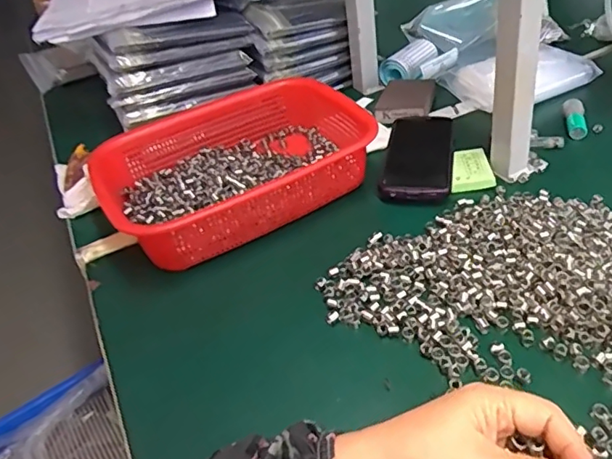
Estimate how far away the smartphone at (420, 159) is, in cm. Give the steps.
Edge pixels: (415, 117), (415, 202)
Physical size across the line of sight ≈ 10.1 cm
Size in the image = 202 − 117 = 85 px
Focal length ≈ 530 px
Distance from the camera = focal length × physical size / size in the image = 530 × 10.1 / 85 = 63.0 cm
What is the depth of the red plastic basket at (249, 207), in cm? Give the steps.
Edge pixels: (108, 220), (369, 112)
Physical size across the line of sight ≈ 32.1 cm
Size in the image = √((369 − 108)² + (220 − 112)²) = 282 px
Distance from the camera = focal length × physical size / size in the image = 530 × 32.1 / 282 = 60.3 cm
